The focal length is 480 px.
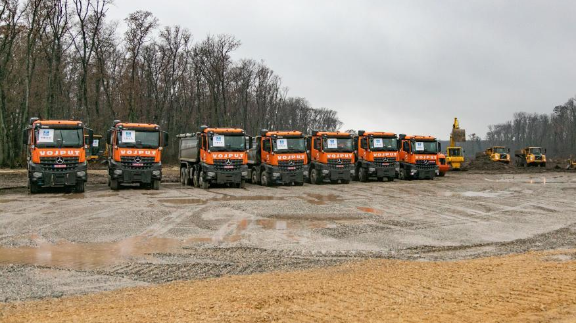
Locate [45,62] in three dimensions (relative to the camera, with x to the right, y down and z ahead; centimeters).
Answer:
(-2273, -928, 4481)

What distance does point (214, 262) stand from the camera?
874 cm

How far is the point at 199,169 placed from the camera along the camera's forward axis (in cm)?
2572

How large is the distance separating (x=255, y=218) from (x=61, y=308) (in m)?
8.49

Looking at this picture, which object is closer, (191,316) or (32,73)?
(191,316)

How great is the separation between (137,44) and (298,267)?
43587 mm

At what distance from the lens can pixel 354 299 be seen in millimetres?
5996

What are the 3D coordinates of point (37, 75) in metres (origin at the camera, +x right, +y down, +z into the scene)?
(-23.12, -7.99, 44.16)

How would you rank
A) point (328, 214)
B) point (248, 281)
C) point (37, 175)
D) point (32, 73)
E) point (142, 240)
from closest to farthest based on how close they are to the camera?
point (248, 281) → point (142, 240) → point (328, 214) → point (37, 175) → point (32, 73)

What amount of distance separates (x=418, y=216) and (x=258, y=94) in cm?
6581

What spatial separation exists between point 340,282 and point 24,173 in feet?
105

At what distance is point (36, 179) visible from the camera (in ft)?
66.7

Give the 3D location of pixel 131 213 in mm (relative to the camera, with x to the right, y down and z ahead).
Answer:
(-4900, 1633, 14930)

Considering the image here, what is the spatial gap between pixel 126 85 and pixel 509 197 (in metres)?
39.2

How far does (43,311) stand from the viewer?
5727mm

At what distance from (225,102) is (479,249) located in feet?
188

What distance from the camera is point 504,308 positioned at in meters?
5.58

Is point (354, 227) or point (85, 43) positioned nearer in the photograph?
point (354, 227)

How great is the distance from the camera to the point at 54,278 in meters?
7.52

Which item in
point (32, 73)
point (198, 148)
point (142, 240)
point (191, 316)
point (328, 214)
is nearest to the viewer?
point (191, 316)

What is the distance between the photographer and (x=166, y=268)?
8.28 metres

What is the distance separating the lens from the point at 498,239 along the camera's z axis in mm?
11281

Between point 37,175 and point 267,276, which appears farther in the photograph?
point 37,175
